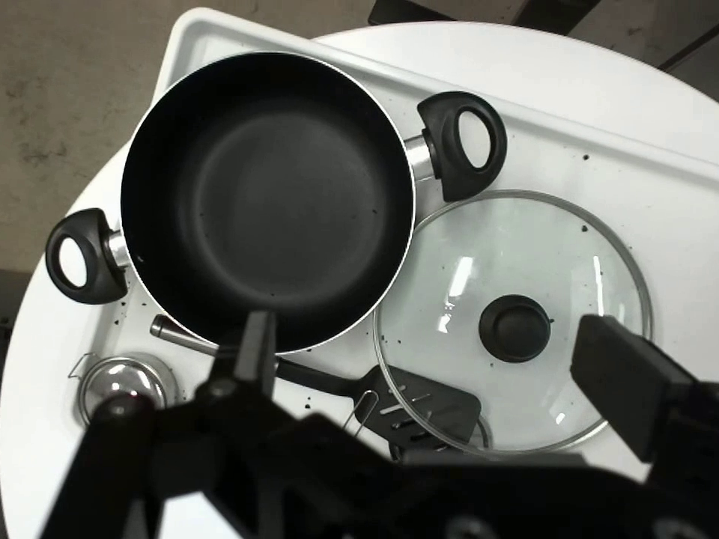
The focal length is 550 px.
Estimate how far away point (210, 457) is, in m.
0.11
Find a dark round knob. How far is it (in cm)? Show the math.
Position in the image: (513, 324)
Opposite edges: (514, 295), (514, 362)
Size in pixels = 362 - 295 = 67 px
True size ≈ 6.0 cm
Depth = focal length * true size / size in pixels = 550 * 6.0 / 67 = 49.3 cm
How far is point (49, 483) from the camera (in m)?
0.62
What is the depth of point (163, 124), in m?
0.48
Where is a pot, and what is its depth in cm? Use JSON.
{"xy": [273, 173], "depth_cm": 55.4}
